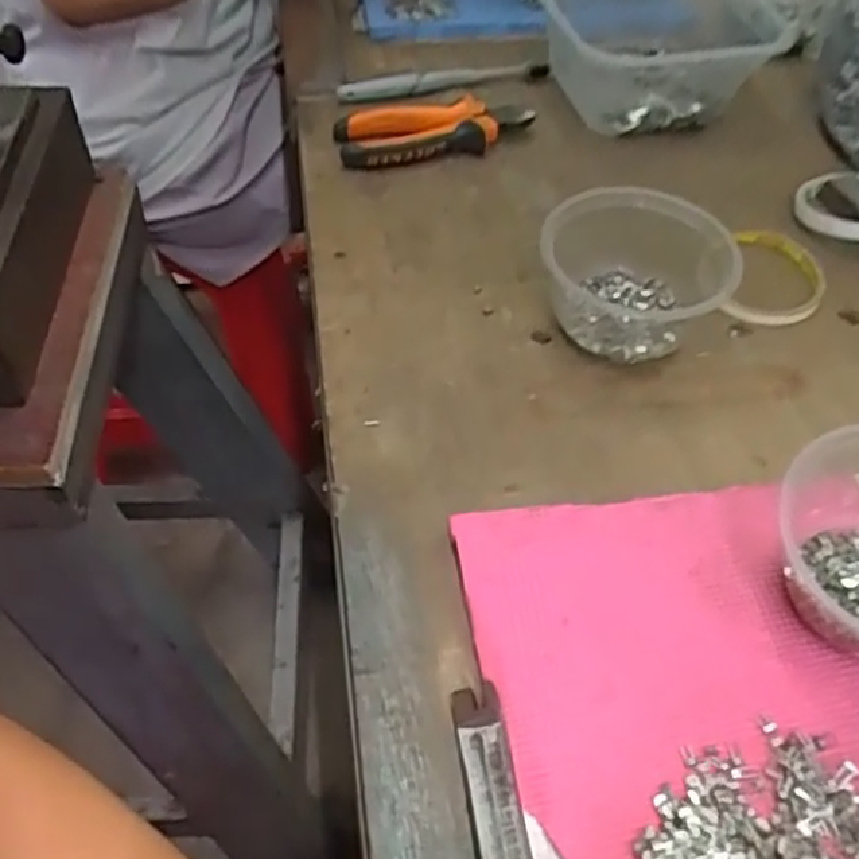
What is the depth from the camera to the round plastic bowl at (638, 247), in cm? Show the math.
Edge pixels: (542, 261), (742, 261)
Real size across the line of sight ≈ 12.4 cm
Size in the image = 742 - 542 = 200 px
Focal length ≈ 880 px
Distance = focal length * real size / size in the image = 880 * 12.4 / 200 = 54.6 cm
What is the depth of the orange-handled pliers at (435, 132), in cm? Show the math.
Edge pixels: (336, 142), (536, 115)
Real size across the line of sight ≈ 15.4 cm
Size in the image = sqrt((536 - 336)^2 + (142 - 115)^2) = 202 px
Distance = focal length * real size / size in the image = 880 * 15.4 / 202 = 67.1 cm
